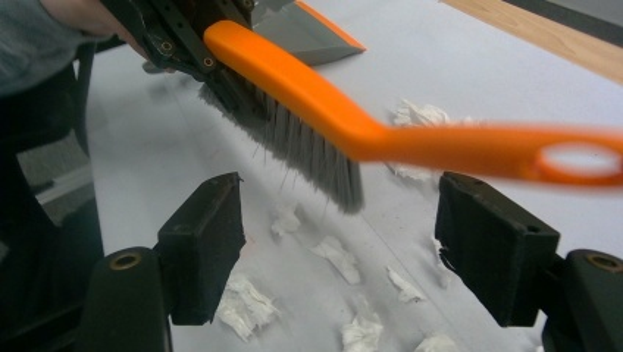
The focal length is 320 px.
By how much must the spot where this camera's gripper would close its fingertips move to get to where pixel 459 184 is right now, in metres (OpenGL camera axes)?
(0.034, 0.004, 0.021)

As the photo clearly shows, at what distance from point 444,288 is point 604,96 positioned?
265 mm

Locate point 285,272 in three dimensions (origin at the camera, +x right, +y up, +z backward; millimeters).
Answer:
(-19, -72, -239)

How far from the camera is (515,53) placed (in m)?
0.36

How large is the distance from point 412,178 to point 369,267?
0.09 m

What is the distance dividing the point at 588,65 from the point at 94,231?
582 millimetres

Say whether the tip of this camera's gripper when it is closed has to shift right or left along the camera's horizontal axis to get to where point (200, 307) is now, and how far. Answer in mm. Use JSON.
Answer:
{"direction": "left", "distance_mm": 33}

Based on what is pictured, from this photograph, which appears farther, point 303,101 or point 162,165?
point 162,165

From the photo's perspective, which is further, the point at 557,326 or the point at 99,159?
the point at 99,159

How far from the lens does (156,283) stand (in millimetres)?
60

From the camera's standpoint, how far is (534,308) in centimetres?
7.2

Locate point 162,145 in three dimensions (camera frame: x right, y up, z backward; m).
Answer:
(-0.157, 0.031, -0.336)

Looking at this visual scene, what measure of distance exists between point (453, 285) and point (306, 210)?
0.403 feet

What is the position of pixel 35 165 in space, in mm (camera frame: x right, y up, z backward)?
(-856, 33, -986)

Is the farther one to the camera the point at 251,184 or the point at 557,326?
the point at 251,184

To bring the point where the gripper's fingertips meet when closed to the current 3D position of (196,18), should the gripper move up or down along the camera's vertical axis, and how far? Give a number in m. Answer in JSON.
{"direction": "up", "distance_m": 0.096}

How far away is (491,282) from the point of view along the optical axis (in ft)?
0.25

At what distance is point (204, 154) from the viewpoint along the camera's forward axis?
0.32 m

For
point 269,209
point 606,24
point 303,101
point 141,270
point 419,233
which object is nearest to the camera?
point 141,270

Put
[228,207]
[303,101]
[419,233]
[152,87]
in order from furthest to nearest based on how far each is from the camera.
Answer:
1. [152,87]
2. [419,233]
3. [303,101]
4. [228,207]

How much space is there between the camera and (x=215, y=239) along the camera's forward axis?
0.08 meters

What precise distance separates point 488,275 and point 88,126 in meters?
0.42

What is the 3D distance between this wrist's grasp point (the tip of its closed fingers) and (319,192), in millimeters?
167

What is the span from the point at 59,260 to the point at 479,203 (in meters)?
0.39

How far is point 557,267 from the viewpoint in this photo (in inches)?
2.71

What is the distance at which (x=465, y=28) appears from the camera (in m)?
0.41

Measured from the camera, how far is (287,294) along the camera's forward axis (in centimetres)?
22.9
